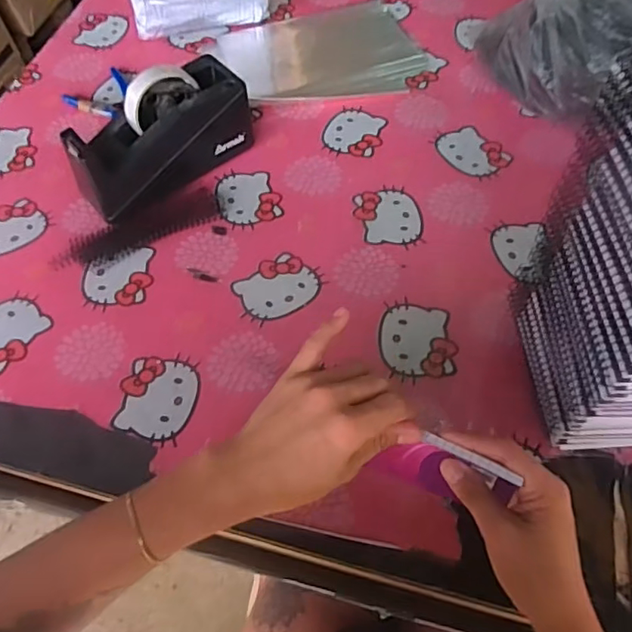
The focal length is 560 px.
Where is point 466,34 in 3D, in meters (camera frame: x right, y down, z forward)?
(0.217, -0.408, 0.806)

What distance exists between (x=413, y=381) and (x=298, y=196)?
261 mm

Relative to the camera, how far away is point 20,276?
594 mm

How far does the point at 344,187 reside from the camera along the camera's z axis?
65.6cm

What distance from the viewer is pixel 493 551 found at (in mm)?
366

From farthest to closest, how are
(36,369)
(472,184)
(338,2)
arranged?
(338,2) → (472,184) → (36,369)

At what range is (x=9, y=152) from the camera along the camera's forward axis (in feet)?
2.30

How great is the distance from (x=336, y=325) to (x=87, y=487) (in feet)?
0.89

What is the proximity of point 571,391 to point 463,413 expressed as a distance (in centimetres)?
10.3

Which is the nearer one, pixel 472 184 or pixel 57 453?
pixel 57 453

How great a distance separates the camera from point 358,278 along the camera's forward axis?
585mm

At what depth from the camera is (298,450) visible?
34.4 cm

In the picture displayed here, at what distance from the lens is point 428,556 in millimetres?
448

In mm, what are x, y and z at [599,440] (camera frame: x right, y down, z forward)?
(253, 111, 495)

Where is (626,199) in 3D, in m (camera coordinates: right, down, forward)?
(0.196, -0.074, 0.351)

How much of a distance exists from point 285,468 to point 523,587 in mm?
171

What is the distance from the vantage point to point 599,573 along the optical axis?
43.9cm

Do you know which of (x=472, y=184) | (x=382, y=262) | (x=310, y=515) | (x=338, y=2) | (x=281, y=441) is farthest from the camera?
(x=338, y=2)

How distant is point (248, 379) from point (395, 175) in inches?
12.17

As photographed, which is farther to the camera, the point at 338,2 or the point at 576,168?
the point at 338,2

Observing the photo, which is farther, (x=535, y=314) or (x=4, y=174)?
(x=4, y=174)

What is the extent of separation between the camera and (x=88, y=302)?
0.57m

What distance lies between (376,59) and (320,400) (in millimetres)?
599
